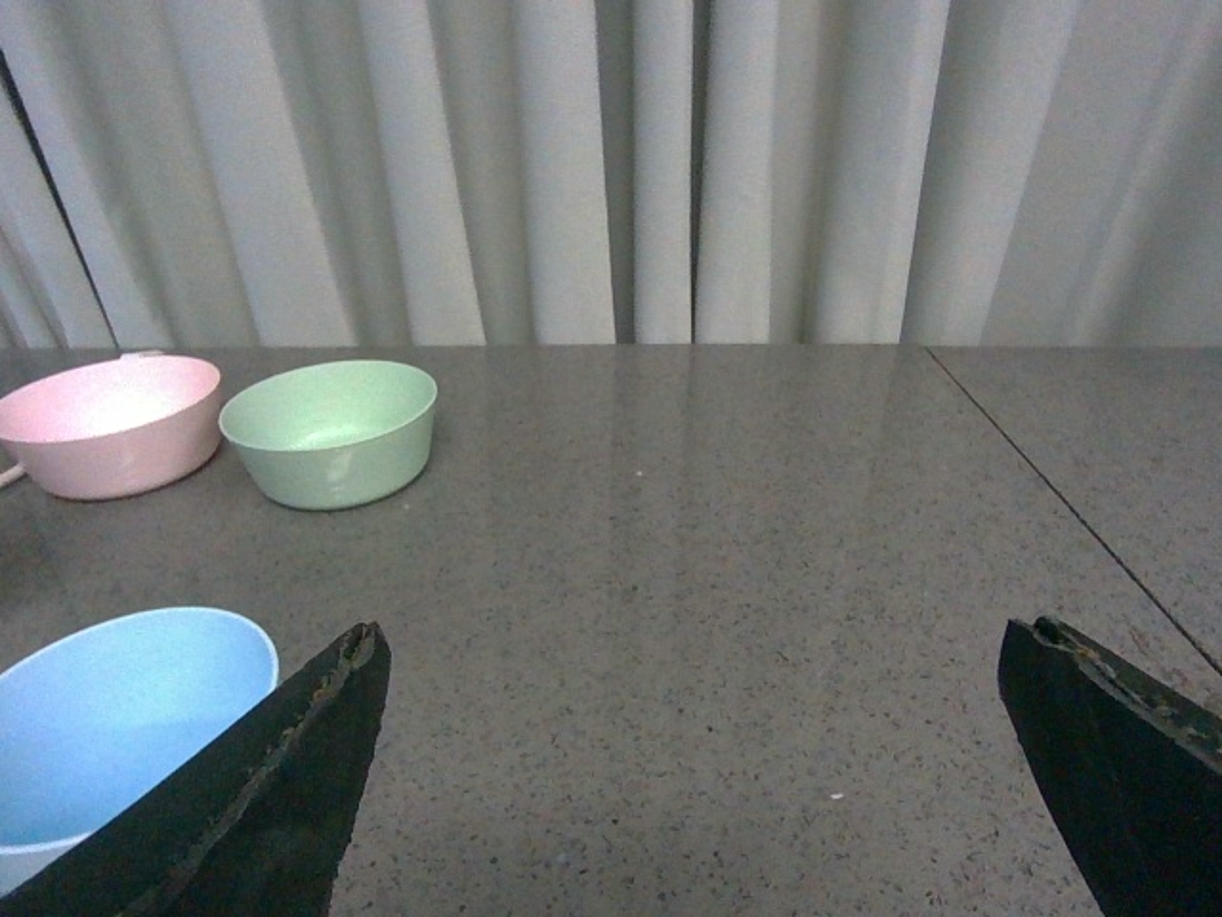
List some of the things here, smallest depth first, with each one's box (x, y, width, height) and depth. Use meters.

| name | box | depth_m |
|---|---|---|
| light blue bowl | [0, 608, 279, 286] | 0.221 |
| light green bowl | [220, 361, 217, 149] | 0.479 |
| pink bowl | [0, 355, 221, 146] | 0.483 |

